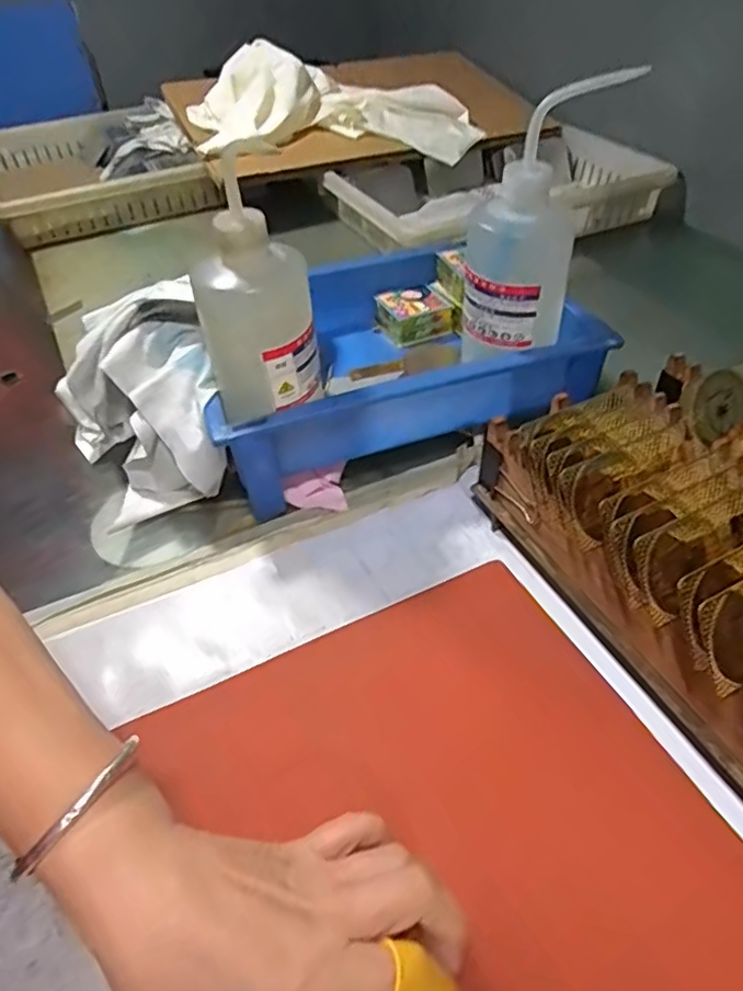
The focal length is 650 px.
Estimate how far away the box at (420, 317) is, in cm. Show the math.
Opposite edges: (374, 315), (456, 315)
Physical span: about 7.4 cm
Apparent span = 456 - 374 = 82 px
Depth = focal length * physical span / apparent span = 650 * 7.4 / 82 = 58.7 cm
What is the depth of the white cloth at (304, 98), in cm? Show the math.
Opposite edges: (186, 117), (480, 129)
Physical span: about 40.2 cm
Apparent span = sqrt((480 - 186)^2 + (129 - 117)^2) = 294 px
Depth = focal length * physical span / apparent span = 650 * 40.2 / 294 = 88.9 cm
